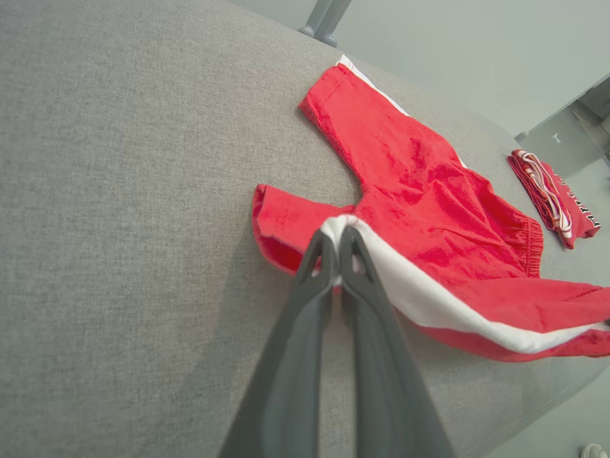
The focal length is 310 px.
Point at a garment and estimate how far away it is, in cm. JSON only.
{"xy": [569, 218], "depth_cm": 49.3}
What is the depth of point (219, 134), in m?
0.229
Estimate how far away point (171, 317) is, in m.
0.162
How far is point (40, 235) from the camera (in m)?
0.147
